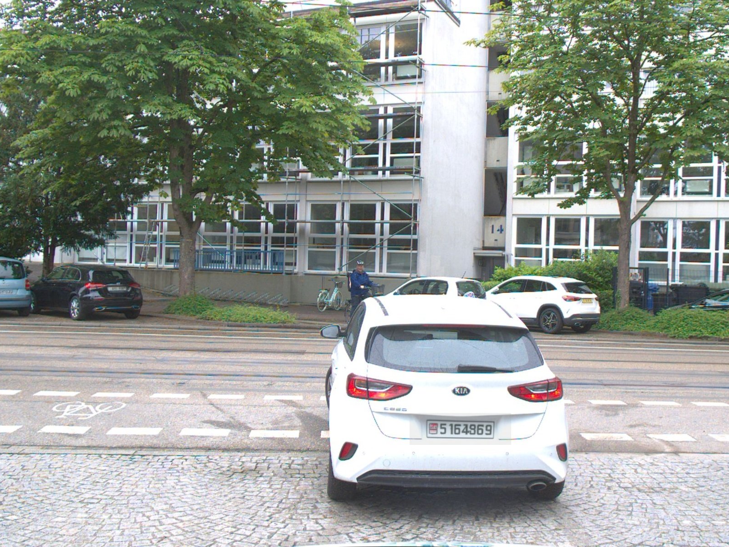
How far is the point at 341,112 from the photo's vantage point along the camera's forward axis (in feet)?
68.9

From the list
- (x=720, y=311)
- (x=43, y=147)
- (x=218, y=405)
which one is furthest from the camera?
(x=43, y=147)

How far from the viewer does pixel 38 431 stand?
24.9ft

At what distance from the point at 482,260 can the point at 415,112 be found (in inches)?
398

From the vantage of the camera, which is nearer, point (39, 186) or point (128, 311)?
point (128, 311)

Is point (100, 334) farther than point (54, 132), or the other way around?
point (54, 132)

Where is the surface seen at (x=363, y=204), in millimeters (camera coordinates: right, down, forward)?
(-33, -2740, 30865)

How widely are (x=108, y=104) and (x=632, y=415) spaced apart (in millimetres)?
14974

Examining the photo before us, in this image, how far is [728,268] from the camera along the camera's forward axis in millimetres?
32336

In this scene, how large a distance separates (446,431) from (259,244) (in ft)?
88.9

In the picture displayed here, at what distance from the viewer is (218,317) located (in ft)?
65.9

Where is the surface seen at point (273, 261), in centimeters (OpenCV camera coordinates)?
(-372, -46, 3019)

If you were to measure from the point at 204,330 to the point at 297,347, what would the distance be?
4974mm

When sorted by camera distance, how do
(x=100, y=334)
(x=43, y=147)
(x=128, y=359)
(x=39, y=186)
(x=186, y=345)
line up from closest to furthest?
(x=128, y=359)
(x=186, y=345)
(x=100, y=334)
(x=43, y=147)
(x=39, y=186)

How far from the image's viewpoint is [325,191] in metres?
31.1

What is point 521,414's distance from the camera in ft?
16.1

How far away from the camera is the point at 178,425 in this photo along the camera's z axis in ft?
25.9

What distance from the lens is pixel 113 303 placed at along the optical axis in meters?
20.1

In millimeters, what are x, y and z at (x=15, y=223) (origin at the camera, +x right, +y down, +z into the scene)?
(-11841, -1620, 25539)

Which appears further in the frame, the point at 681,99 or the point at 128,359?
the point at 681,99

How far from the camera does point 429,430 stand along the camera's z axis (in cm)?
481

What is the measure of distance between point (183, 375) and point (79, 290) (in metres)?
10.3

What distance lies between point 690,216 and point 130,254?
26.1 meters
